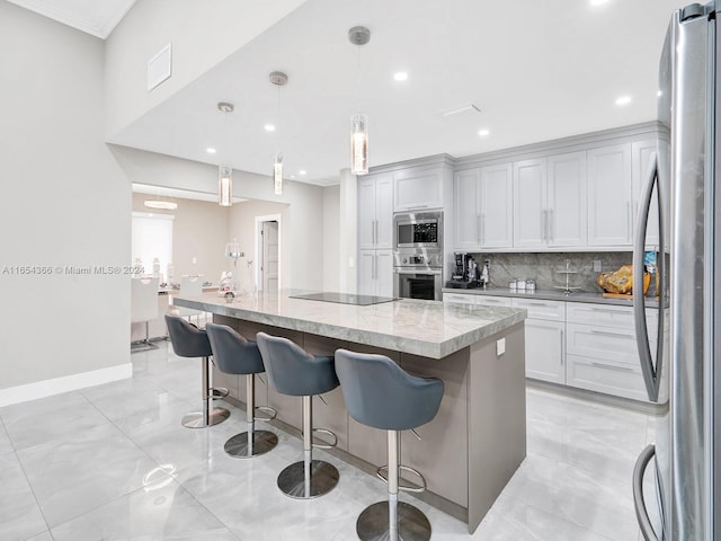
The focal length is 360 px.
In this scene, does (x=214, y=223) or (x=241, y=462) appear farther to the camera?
(x=214, y=223)

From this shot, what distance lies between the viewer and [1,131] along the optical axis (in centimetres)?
334

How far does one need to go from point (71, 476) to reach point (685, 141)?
3232 millimetres

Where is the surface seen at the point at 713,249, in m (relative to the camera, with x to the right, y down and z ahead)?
(0.68, -0.04, 0.70)

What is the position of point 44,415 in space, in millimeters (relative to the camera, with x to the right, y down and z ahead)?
(-2724, 1248, 3133)

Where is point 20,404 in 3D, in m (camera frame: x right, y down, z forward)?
(-3.19, 1.25, 3.41)

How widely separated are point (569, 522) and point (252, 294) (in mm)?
2635

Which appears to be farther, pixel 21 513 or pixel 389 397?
pixel 21 513

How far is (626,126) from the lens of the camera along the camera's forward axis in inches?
135

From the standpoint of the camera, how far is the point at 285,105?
9.96ft

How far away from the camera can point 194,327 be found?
275cm

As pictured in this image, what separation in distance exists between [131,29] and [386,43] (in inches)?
110

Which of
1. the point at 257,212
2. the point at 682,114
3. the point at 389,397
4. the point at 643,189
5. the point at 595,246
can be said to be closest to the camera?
the point at 682,114

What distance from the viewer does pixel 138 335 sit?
5703 millimetres

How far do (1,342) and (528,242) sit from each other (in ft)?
17.6

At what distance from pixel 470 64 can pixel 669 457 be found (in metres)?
2.37

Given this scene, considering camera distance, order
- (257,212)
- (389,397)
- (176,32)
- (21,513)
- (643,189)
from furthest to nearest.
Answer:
(257,212), (176,32), (21,513), (389,397), (643,189)

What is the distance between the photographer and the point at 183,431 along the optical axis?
2805 millimetres

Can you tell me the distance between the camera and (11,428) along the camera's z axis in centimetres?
288

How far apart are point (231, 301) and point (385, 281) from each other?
2.66m

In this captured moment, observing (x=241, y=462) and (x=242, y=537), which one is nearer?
(x=242, y=537)

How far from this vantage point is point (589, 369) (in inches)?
133

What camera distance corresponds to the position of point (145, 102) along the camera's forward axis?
318cm
